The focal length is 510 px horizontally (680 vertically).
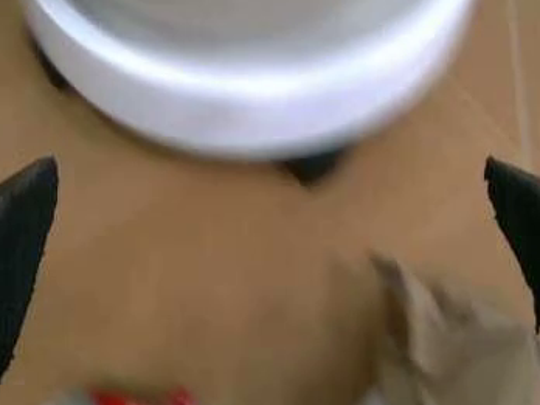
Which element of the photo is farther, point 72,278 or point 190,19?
point 72,278

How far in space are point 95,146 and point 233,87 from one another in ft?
0.53

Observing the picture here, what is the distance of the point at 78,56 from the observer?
32.8cm

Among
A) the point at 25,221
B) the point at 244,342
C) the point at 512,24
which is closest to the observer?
the point at 25,221

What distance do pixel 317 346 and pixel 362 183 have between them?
109 mm

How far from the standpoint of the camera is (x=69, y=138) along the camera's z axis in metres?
0.41

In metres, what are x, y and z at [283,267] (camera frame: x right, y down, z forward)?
(0.008, 0.035, 0.370)

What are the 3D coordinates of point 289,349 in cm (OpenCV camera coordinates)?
(1.1, 7.4, 34.5)

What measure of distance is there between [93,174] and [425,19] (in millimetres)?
261

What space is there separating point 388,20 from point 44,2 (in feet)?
0.76

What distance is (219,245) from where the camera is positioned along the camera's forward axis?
0.38m

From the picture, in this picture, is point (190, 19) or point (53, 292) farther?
point (53, 292)

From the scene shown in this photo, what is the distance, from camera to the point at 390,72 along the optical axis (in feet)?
1.07

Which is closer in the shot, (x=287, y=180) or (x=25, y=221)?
(x=25, y=221)

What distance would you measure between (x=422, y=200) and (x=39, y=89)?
1.098ft

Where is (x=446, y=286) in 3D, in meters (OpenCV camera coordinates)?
(0.122, 0.044, 0.371)

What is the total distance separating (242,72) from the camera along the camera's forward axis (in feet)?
1.01

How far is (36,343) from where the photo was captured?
1.095ft

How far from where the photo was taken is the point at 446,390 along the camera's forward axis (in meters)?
0.29

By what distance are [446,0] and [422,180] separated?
0.362 feet

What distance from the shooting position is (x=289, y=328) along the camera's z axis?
351 millimetres

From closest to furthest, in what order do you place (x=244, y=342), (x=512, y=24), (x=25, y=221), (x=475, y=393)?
1. (x=25, y=221)
2. (x=475, y=393)
3. (x=244, y=342)
4. (x=512, y=24)

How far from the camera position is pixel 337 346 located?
1.142 ft
